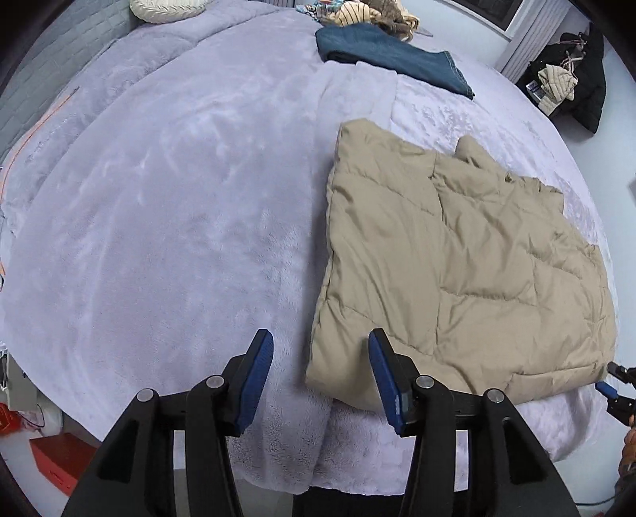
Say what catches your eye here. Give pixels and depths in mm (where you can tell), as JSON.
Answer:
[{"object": "tan quilted jacket", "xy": [457, 269]}, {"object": "bed", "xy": [166, 222], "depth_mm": 211}]

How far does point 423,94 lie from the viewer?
16.65 inches

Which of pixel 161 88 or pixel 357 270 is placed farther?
pixel 161 88

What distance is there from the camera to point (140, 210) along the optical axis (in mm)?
208

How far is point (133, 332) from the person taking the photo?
173 mm

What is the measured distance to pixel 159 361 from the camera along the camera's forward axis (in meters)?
0.172

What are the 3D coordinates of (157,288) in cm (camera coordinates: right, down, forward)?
(-14.8, 1.5, 19.1)

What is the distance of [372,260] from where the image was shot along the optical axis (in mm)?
172

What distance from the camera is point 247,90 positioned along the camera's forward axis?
302 millimetres

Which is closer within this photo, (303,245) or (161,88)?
(303,245)

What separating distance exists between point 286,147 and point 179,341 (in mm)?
239

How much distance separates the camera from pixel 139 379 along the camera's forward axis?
0.529 ft

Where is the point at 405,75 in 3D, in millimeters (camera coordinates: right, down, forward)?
(222, -509, 457)

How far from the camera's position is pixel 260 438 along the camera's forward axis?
16.4 centimetres

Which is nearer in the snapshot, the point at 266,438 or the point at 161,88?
the point at 266,438

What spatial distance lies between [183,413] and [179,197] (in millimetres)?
227

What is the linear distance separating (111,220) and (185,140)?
13.3 centimetres

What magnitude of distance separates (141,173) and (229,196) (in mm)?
127
